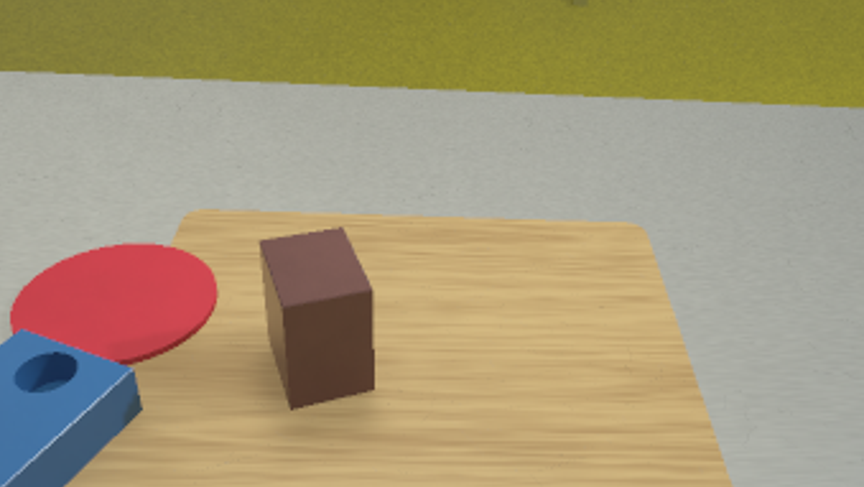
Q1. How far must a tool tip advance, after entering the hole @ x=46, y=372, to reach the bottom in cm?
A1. 1.8 centimetres

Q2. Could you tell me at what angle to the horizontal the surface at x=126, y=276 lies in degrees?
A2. 0 degrees

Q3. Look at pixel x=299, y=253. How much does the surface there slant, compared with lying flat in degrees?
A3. 0 degrees

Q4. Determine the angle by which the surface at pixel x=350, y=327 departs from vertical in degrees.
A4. 0 degrees

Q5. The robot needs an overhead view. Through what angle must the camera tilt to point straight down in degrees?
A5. 55 degrees

